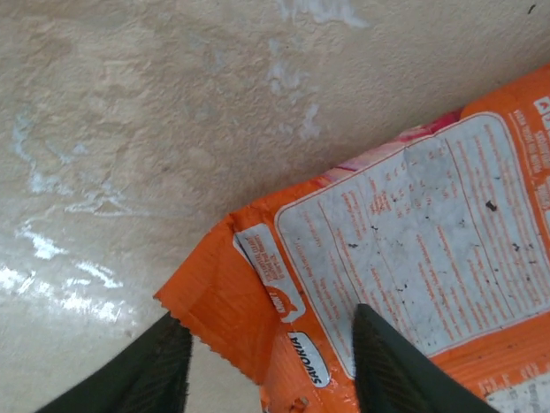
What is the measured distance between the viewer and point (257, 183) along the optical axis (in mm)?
97

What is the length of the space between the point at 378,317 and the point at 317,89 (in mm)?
60

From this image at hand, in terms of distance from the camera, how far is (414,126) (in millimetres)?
99

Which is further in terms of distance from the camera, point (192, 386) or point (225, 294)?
point (192, 386)

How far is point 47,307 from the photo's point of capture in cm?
9.9

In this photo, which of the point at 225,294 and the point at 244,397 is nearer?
the point at 225,294

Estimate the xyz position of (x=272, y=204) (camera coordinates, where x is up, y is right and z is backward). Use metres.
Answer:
(0.000, -0.001, -0.087)

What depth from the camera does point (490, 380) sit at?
0.10m

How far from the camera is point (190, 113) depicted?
87 millimetres

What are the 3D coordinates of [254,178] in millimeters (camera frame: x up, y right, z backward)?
(8, -6, -96)

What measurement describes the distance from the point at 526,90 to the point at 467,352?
7.0 centimetres

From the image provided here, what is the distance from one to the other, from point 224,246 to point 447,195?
0.189 feet

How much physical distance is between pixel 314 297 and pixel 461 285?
0.04 meters

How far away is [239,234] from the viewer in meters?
0.09

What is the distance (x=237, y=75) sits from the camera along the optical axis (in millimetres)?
86

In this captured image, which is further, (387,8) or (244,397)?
(244,397)

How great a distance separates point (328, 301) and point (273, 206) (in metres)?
0.03

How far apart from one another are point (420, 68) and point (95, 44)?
82 mm

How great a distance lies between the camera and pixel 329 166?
9.9 centimetres

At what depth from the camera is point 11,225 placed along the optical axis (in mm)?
89

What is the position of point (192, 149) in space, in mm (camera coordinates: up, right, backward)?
(15, -22, -91)
